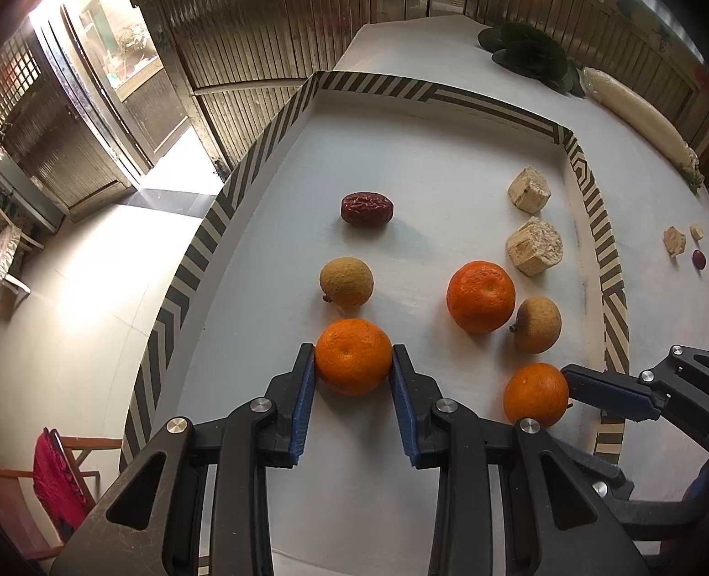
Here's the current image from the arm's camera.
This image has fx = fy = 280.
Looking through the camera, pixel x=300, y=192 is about 6.7 in away.
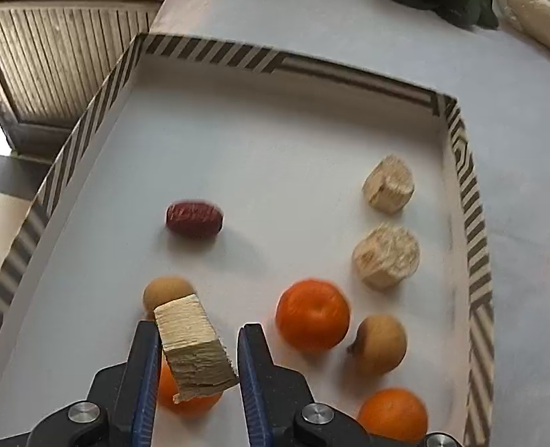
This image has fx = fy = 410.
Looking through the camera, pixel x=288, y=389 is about 3.5 in away.
